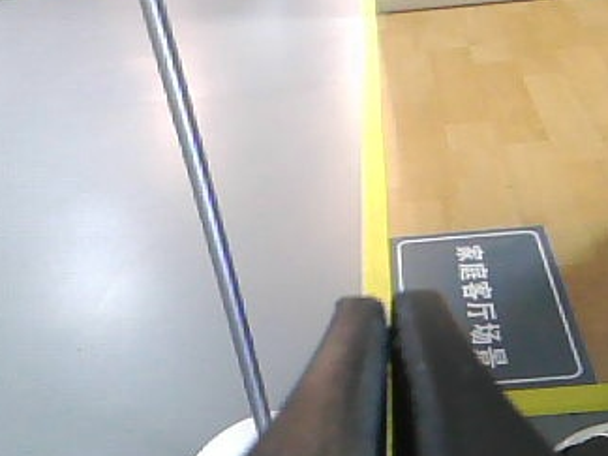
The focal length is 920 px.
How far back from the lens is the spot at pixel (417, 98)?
About 2.41 m.

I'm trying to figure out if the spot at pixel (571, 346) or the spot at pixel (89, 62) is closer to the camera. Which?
The spot at pixel (571, 346) is closer to the camera.

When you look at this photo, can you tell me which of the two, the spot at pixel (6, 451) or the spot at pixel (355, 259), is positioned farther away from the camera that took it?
Probably the spot at pixel (355, 259).

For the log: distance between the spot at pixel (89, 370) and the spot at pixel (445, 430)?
They're about 1.62 m apart.

